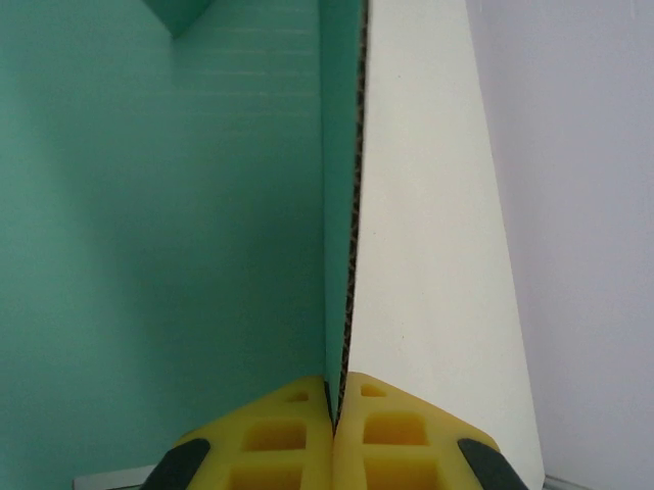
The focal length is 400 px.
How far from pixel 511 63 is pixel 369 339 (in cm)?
29.6

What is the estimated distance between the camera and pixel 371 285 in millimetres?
240

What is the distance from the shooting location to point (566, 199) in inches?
15.08

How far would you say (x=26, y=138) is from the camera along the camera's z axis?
0.11m

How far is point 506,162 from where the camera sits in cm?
40.2

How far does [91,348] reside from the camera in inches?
4.93

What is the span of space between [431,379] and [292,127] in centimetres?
20.8

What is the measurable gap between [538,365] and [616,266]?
0.16 metres

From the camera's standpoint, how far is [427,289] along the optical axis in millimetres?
290

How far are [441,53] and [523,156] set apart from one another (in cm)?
14.3

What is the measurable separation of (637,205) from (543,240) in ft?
0.28

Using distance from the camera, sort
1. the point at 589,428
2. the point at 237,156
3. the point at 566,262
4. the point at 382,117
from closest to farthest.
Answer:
the point at 237,156
the point at 382,117
the point at 566,262
the point at 589,428

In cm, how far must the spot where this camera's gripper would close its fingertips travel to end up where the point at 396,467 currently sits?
3.7

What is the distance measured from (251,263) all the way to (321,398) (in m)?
0.10

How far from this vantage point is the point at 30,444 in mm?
113

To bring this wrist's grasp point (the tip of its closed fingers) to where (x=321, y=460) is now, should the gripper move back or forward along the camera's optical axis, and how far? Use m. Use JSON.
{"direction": "back", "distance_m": 0.036}

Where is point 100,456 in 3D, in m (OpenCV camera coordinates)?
(-0.073, 0.068, 0.127)

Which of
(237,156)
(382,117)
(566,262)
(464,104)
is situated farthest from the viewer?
(566,262)

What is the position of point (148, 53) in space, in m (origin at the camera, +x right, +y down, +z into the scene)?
(-0.064, -0.068, 0.141)

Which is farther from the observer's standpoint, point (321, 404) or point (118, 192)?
point (118, 192)

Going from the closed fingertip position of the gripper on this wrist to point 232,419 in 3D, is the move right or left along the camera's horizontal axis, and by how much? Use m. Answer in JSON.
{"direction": "left", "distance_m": 0.018}

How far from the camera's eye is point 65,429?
119mm

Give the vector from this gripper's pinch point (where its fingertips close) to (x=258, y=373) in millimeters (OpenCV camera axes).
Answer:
(-32, 21, 80)

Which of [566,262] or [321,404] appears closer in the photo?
[321,404]

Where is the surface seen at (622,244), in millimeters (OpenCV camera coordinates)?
(274, 0, 368)

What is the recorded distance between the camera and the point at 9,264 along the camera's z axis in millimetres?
110

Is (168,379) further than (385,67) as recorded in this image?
No
